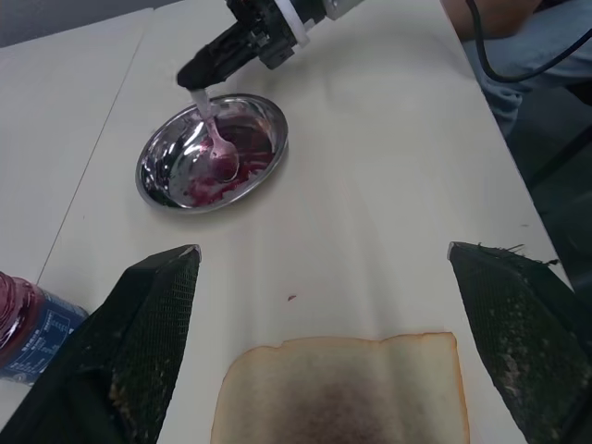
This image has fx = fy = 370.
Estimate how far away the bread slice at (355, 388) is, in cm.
20.4
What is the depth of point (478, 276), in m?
0.087
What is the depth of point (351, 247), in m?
0.254
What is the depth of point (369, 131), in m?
0.308
